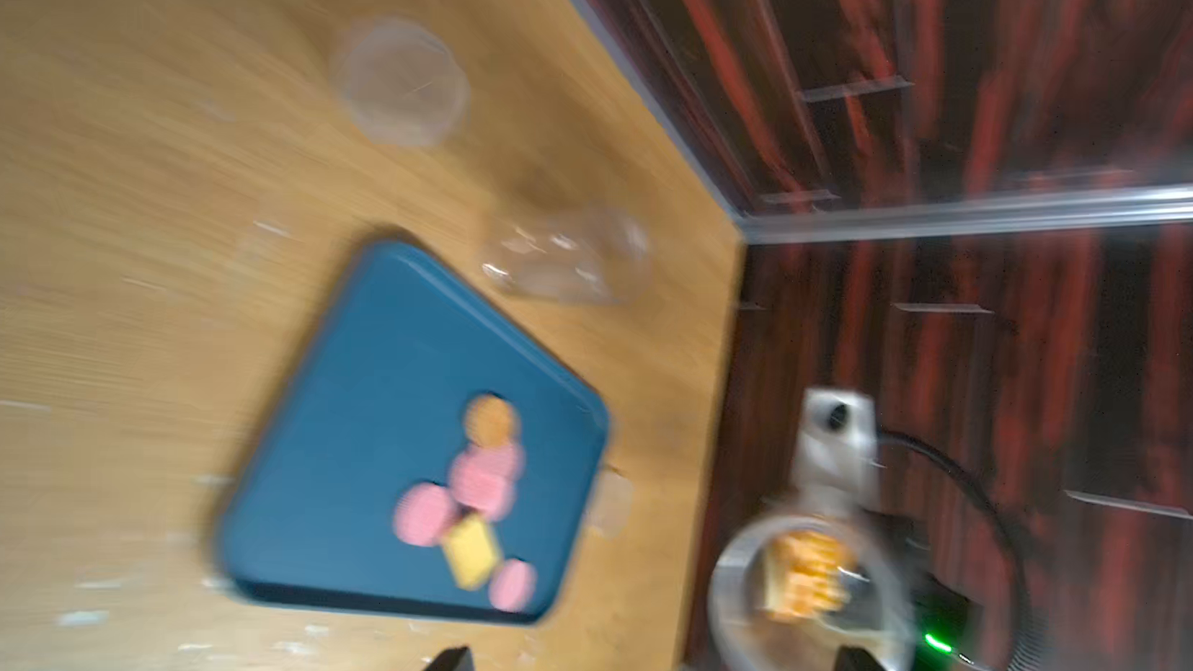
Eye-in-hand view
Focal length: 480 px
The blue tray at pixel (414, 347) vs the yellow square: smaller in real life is the yellow square.
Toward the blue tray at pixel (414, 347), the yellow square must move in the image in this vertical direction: up.
